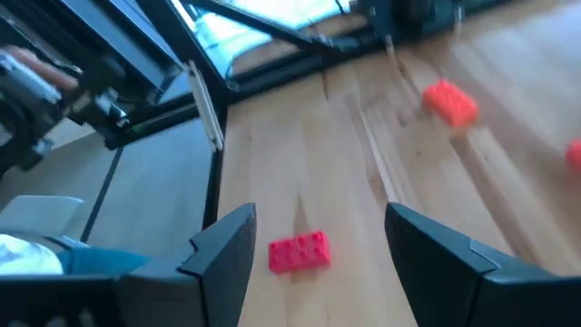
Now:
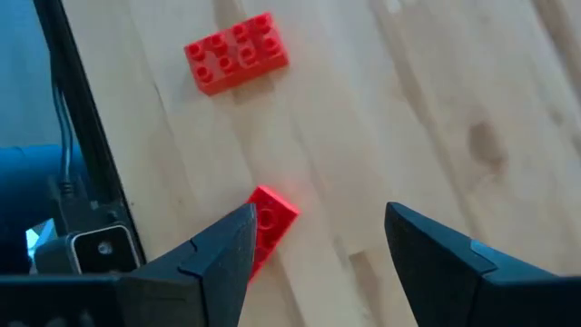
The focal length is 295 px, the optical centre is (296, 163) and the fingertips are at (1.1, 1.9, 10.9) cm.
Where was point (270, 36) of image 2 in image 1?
[318, 247]
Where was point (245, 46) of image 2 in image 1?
[303, 250]
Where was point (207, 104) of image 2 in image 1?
[274, 279]
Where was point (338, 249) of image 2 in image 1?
out of view
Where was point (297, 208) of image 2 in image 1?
out of view
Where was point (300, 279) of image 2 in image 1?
out of view
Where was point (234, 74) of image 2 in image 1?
[293, 264]
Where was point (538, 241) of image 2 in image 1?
out of view
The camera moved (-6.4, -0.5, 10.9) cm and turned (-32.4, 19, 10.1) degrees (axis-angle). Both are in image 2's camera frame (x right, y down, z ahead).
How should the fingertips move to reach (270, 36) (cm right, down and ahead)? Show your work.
Same point in image 1: (318, 247)
Lens distortion: small
Without the rotation = (318, 247) rotated by (32.4, -19, -10.1) degrees = (216, 79)
Parallax in x = 216 - 270 = -54 px
Pixels from centre = 216 - 296 = -80 px
Depth = (focal length * move right - pixels from centre * move ahead) / parallax = (295 * (-6.4) - (-80) * 10.9) / (-54) = (-1888 - (-872)) / (-54) = -1016 / (-54) = 18.8 cm
Right of the camera = (x - centre x) * depth / focal length = (270 - 296) * 18.8 / 295 = -1.7 cm
Down from the camera = (y - centre y) * depth / focal length = (36 - 163) * 18.8 / 295 = -8.1 cm
Offset = (right, down, depth) - fingertips = (-1.7, -8.1, 18.8) - (1.1, 1.9, 10.9) = (-2.8, -10.0, 7.9) cm
Between the fingers? no
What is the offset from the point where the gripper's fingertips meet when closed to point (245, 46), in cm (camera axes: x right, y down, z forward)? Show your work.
Same point in image 1: (303, 250)
Lens distortion: small
Without the rotation = (303, 250) rotated by (32.4, -19, -10.1) degrees = (201, 85)
Parallax in x = 201 - 245 = -44 px
Pixels from centre = 201 - 296 = -95 px
Depth = (focal length * move right - pixels from centre * move ahead) / parallax = (295 * (-6.4) - (-95) * 10.9) / (-44) = (-1888 - (-1035.5)) / (-44) = -852.5 / (-44) = 19.4 cm
Right of the camera = (x - centre x) * depth / focal length = (245 - 296) * 19.4 / 295 = -3.4 cm
Down from the camera = (y - centre y) * depth / focal length = (46 - 163) * 19.4 / 295 = -7.7 cm
Offset = (right, down, depth) - fingertips = (-3.4, -7.7, 19.4) - (1.1, 1.9, 10.9) = (-4.5, -9.6, 8.5) cm
Between the fingers? no
